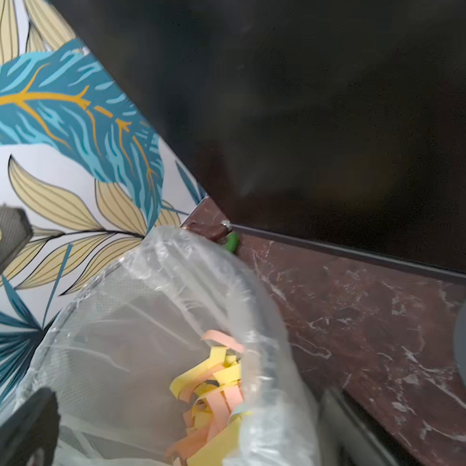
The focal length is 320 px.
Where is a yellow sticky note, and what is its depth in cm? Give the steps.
Position in the image: (218, 351)
Opposite edges: (172, 393), (226, 347)
Size in the image = √((226 - 172)² + (393 - 347)²) = 71 px
Real size ≈ 9.1 cm
Depth = focal length × real size / size in the image = 320 × 9.1 / 71 = 41.0 cm
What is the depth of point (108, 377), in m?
0.34
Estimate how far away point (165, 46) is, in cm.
19.9
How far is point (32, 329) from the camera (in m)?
0.69
